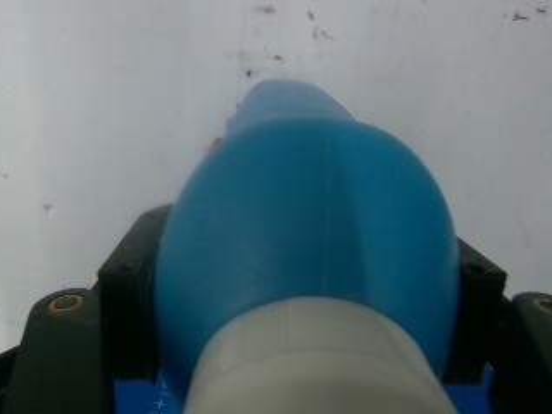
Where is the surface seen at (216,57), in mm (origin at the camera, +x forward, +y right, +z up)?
(200, -33, 81)

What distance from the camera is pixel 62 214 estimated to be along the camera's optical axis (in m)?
0.220

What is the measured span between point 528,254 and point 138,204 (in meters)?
0.253

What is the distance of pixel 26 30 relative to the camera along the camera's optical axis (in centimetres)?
18.6

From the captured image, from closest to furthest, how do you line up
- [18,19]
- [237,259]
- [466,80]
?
[237,259]
[18,19]
[466,80]

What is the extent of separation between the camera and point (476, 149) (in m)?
0.231

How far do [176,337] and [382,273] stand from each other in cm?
3.9

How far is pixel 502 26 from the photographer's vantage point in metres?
0.209

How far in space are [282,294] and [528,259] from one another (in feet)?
0.843

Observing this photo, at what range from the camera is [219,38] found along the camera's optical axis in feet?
0.646

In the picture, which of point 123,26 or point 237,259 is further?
point 123,26

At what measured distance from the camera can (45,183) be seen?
8.38 inches

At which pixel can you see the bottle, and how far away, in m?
(309, 214), 0.067 m

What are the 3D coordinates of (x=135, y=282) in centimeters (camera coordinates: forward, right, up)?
(7.2, -2.8, -1.5)

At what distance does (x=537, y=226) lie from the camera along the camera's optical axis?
251 millimetres

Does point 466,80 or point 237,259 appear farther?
point 466,80

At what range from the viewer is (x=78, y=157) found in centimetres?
21.0

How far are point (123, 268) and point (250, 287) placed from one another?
29mm
